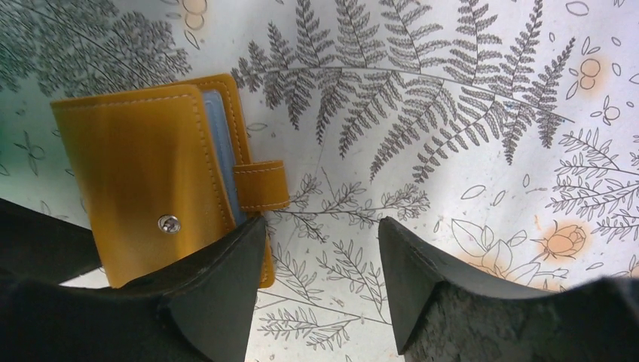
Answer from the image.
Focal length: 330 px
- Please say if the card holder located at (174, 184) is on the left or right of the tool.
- left
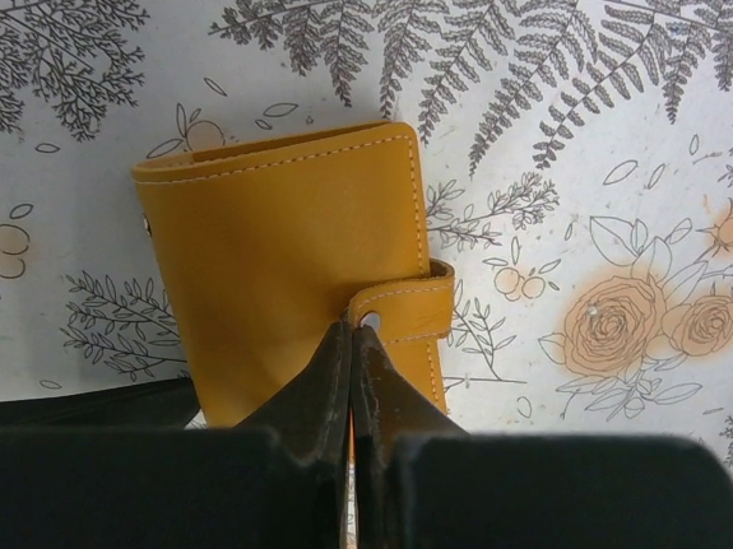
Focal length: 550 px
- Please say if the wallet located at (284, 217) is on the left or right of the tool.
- left
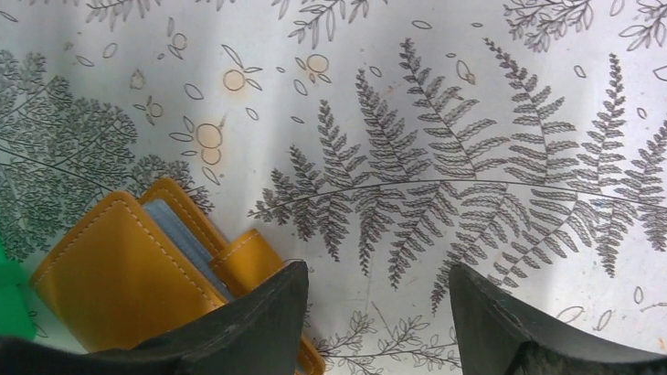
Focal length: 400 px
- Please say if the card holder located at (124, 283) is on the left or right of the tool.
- left
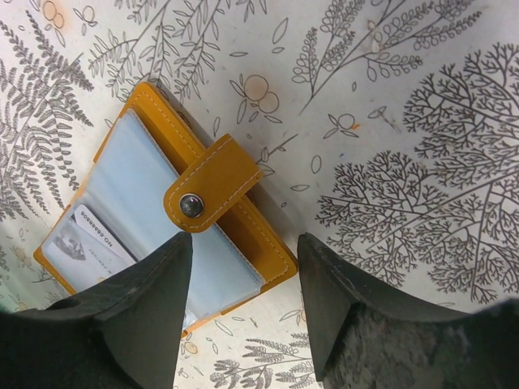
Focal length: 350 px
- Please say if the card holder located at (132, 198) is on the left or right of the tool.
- left
